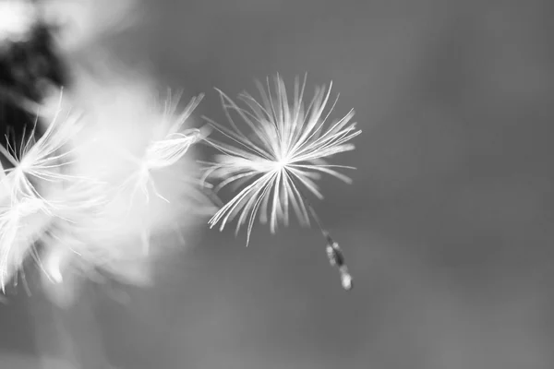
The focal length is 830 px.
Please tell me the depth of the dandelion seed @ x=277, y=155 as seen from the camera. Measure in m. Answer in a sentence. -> Relative to the camera, the dandelion seed @ x=277, y=155 sits at a depth of 0.066 m.
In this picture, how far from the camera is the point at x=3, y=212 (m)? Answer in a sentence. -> The distance from the camera to the point at x=3, y=212 is 0.070 m.
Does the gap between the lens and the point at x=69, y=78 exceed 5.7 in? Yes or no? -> no
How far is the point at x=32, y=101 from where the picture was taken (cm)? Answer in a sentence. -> The range from the camera to the point at x=32, y=101 is 7.8 cm.
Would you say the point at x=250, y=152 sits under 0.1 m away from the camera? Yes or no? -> yes
